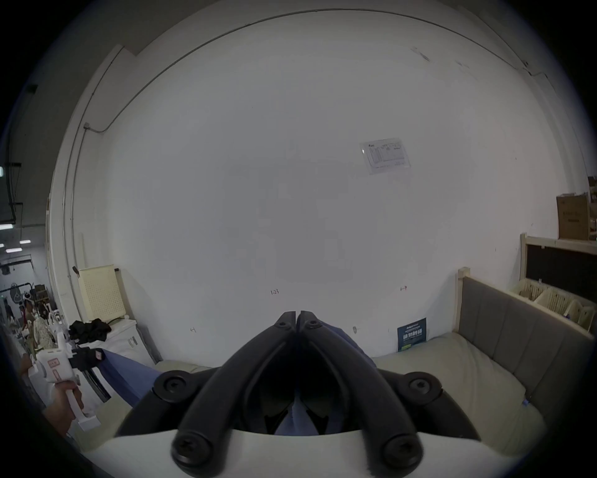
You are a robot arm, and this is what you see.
- Give me the direct distance from the spot at [301, 108] to the spot at [310, 233]. [millimetres] A rough figure will do. Answer in a sentence.
- The distance separating the spot at [301, 108] and the spot at [310, 233] is roughly 655 millimeters.
- From where this photo was taken, how far away is the spot at [407, 169]? [millimetres] A rough figure will do. Answer in a sentence.
- The spot at [407, 169] sits 704 millimeters from the camera.
- I'm trying to tell which is farther from the camera, the spot at [414, 191] or the spot at [183, 264]. Answer in a sentence.
- Of the two, the spot at [414, 191] and the spot at [183, 264], the farther is the spot at [183, 264].
- Camera-to-spot at [219, 197] range? [millimetres] A rough figure will do. Answer in a sentence.
- From where the picture was taken, the spot at [219, 197] is about 835 millimeters away.
- i need the depth for the spot at [218, 359]
[millimetres] A rough figure will do. Answer in a sentence.
- The camera is separated from the spot at [218, 359] by 893 millimeters.
- Along the viewing direction, how far away is the spot at [301, 108]? [millimetres] A rough figure will do. Answer in a sentence.
- From the viewpoint of this photo, the spot at [301, 108] is 758 millimeters away.
- What's the z-distance of the spot at [310, 233] from the camera? [millimetres] A rough figure will do. Answer in a sentence.
- Measured from the camera, the spot at [310, 233] is 782 millimeters away.
- What is the Euclidean distance between the spot at [407, 169] and the spot at [219, 197]? [millimetres] A rough figure will do. Answer in a sentence.
- The straight-line distance between the spot at [407, 169] and the spot at [219, 197] is 946 millimeters.
